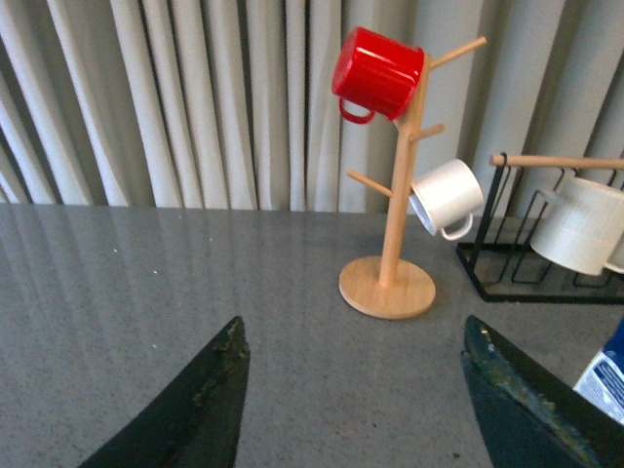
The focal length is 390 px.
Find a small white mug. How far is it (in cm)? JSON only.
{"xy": [448, 198], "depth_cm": 43.9}
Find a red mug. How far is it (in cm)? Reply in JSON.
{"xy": [379, 73], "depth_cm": 35.9}
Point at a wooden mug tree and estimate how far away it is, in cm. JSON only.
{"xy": [390, 195], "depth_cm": 45.1}
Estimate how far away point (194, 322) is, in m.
0.462
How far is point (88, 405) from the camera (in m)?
0.358
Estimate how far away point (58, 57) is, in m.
0.596
